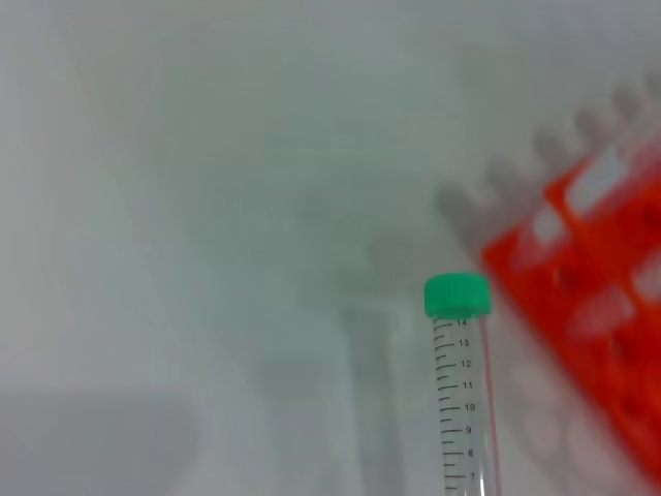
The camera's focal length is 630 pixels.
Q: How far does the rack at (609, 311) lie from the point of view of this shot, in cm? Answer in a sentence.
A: Measured from the camera, the rack at (609, 311) is 23.9 centimetres away.
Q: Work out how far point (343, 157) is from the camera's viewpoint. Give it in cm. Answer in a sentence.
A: The distance between the lens and point (343, 157) is 28.7 centimetres.
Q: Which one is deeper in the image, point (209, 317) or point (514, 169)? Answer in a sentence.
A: Between point (514, 169) and point (209, 317), the object deeper in the scene is point (514, 169).
